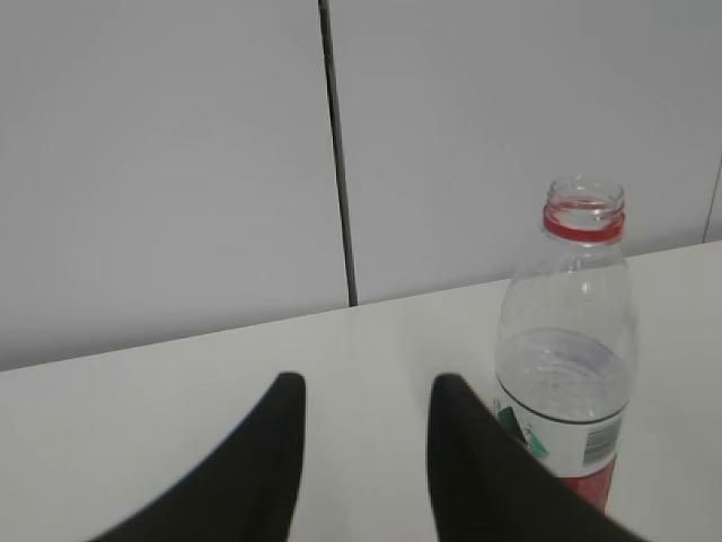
Operator: Work out how far the point at [492, 317] is from the camera's viewpoint. Use cm. No need to be exact. Digits only.
Robot: 53
Operator: Which is more close to camera, the point at [170, 106] or the point at [475, 298]?
Robot: point at [170, 106]
Operator: Please tell me the depth of the point at [26, 391] as seen from the camera. Use cm. No need to be exact. Digits only.
Robot: 46
Operator: How far does the point at [670, 283] lie from the point of view of this shot, in cm? No need to be exact. Digits only.
Robot: 56
Operator: The point at [26, 391] from the point at [170, 106], distance, in cm? No need to be exact. Digits only.
Robot: 26
